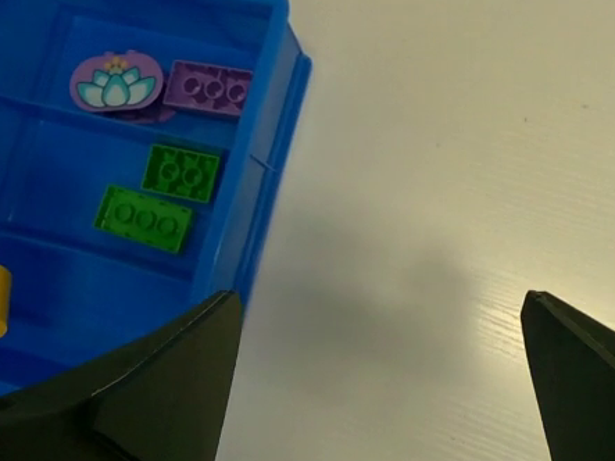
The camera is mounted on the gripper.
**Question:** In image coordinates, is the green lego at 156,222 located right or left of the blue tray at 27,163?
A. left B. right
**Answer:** B

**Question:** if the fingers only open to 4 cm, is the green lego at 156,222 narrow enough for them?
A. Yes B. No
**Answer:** A

